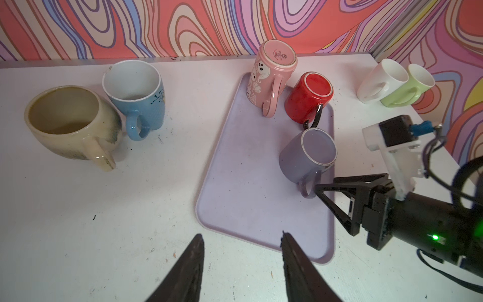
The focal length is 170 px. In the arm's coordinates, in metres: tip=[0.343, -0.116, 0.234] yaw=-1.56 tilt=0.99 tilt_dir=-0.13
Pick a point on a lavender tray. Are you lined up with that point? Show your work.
Lavender tray: at (235, 182)
Where the gripper would land if lowered straight down: (213, 248)
Gap right in the image ≈ 0.034 m
Gap up in the image ≈ 0.106 m
Image right, in the arm's axes = (cos(yaw), sin(yaw)) = (cos(-1.56), sin(-1.56)) = (0.011, -1.000)
Image up, in the arm's axes = (-sin(yaw), cos(yaw)) = (1.000, 0.011)
Move = gap right × image right + gap up × image up = 0.034 × (0.011, -1.000) + 0.106 × (1.000, 0.011) = (0.106, -0.033) m
Target = tip + move = (0.343, -0.116) + (0.106, -0.033) = (0.449, -0.149) m
Length of the move = √(0.106² + (-0.033)²) = 0.111 m
Lined up (within 0.02 m)? 0.111 ≥ 0.02, so no
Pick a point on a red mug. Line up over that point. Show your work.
Red mug: at (310, 97)
Where the gripper would land if lowered straight down: (213, 248)
Gap right in the image ≈ 0.183 m
Gap up in the image ≈ 0.270 m
Image right, in the arm's axes = (cos(yaw), sin(yaw)) = (cos(-1.56), sin(-1.56)) = (0.011, -1.000)
Image up, in the arm's axes = (-sin(yaw), cos(yaw)) = (1.000, 0.011)
Move = gap right × image right + gap up × image up = 0.183 × (0.011, -1.000) + 0.270 × (1.000, 0.011) = (0.272, -0.180) m
Target = tip + move = (0.343, -0.116) + (0.272, -0.180) = (0.615, -0.296) m
Length of the move = √(0.272² + (-0.180)²) = 0.326 m
Lined up before moving (within 0.02 m)? 0.326 ≥ 0.02, so no
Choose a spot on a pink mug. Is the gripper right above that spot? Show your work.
Pink mug: at (272, 76)
Where the gripper would land if lowered straight down: (213, 248)
Gap right in the image ≈ 0.089 m
Gap up in the image ≈ 0.288 m
Image right, in the arm's axes = (cos(yaw), sin(yaw)) = (cos(-1.56), sin(-1.56)) = (0.011, -1.000)
Image up, in the arm's axes = (-sin(yaw), cos(yaw)) = (1.000, 0.011)
Move = gap right × image right + gap up × image up = 0.089 × (0.011, -1.000) + 0.288 × (1.000, 0.011) = (0.289, -0.086) m
Target = tip + move = (0.343, -0.116) + (0.289, -0.086) = (0.632, -0.202) m
Length of the move = √(0.289² + (-0.086)²) = 0.302 m
Lined up (within 0.02 m)? 0.302 ≥ 0.02, so no
